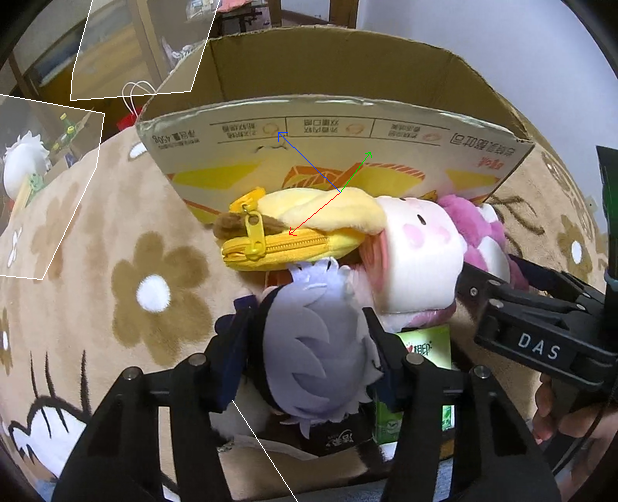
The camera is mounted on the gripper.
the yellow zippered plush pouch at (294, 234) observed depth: 106 millimetres
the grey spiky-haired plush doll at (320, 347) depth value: 89 millimetres
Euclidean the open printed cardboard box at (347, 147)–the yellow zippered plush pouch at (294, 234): 55 millimetres
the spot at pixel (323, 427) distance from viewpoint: 116 millimetres
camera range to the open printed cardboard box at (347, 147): 115 millimetres
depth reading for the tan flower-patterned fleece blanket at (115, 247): 183 millimetres
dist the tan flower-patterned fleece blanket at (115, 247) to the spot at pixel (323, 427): 239 millimetres
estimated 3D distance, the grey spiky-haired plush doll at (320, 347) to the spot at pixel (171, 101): 167 millimetres
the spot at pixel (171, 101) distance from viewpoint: 114 millimetres
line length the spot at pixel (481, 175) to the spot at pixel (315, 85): 185 millimetres
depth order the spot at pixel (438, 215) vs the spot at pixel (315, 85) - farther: the spot at pixel (315, 85)
